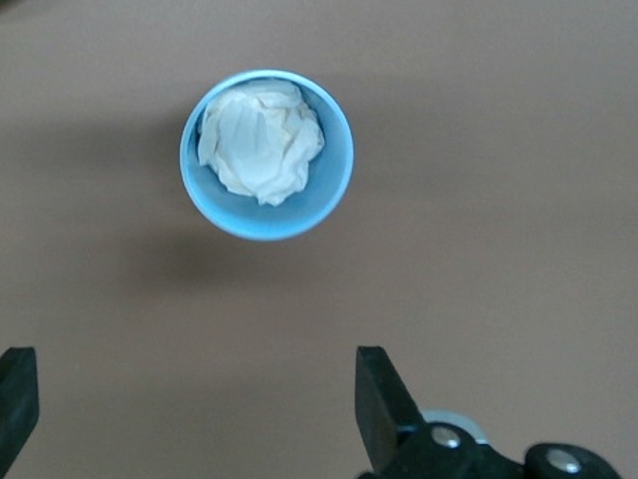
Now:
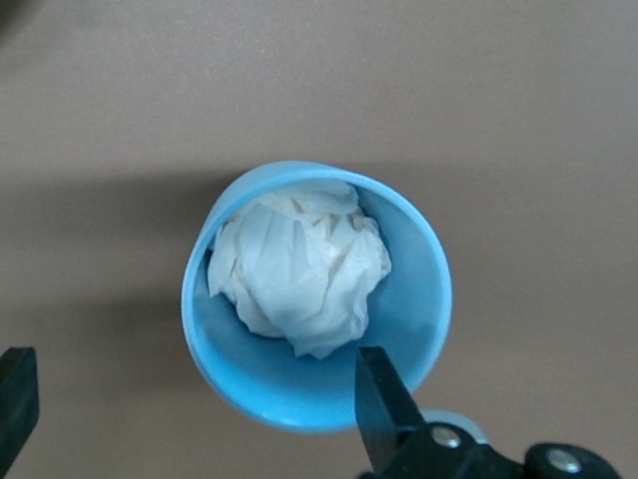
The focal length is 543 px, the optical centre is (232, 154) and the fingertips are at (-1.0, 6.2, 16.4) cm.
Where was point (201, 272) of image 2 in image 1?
[193, 150]
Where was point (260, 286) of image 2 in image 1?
[235, 159]
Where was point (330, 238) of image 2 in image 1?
[284, 125]
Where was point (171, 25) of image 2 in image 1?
out of view
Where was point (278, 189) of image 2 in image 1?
[246, 89]
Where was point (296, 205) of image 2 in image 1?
[260, 103]
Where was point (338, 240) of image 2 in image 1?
[290, 127]
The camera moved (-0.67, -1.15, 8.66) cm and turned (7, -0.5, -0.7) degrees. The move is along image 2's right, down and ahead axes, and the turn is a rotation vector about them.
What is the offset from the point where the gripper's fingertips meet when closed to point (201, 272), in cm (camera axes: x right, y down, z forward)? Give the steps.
In image 1: (193, 150)
Lens distortion: small
With the camera's turn undone = (193, 150) rotated by (-7, 0.5, 0.7) degrees = (197, 216)
Disparity in y = 216 − 272 = -56 px
Pixels from centre = 216 − 154 = 62 px
Depth = (focal length × move down − pixels from centre × move ahead) / disparity = (543 × (-1.15) − 62 × 8.66) / (-56) = (-624.45 − 536.92) / (-56) = -1161.37 / (-56) = 20.7 cm
Right of the camera = (x − centre x) × depth / focal length = (201 − 232) × 20.7 / 543 = -1.2 cm
Down from the camera = (y − centre y) × depth / focal length = (272 − 154) × 20.7 / 543 = 4.5 cm
Offset = (right, down, depth) − fingertips = (-1.2, 4.5, 20.7) − (-1.0, 6.2, 16.4) = (-0.2, -1.7, 4.3) cm
Between the fingers? no
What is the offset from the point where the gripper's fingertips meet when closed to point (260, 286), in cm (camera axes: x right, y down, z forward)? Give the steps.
In image 1: (235, 159)
Lens distortion: small
With the camera's turn undone = (235, 159) rotated by (-7, 0.5, 0.7) degrees = (239, 226)
Disparity in y = 226 − 286 = -60 px
Pixels from centre = 226 − 154 = 72 px
Depth = (focal length × move down − pixels from centre × move ahead) / disparity = (543 × (-1.15) − 72 × 8.66) / (-60) = (-624.45 − 623.52) / (-60) = -1247.97 / (-60) = 20.8 cm
Right of the camera = (x − centre x) × depth / focal length = (260 − 232) × 20.8 / 543 = 1.1 cm
Down from the camera = (y − centre y) × depth / focal length = (286 − 154) × 20.8 / 543 = 5.1 cm
Offset = (right, down, depth) − fingertips = (1.1, 5.1, 20.8) − (-1.0, 6.2, 16.4) = (2.1, -1.1, 4.4) cm
Between the fingers? no
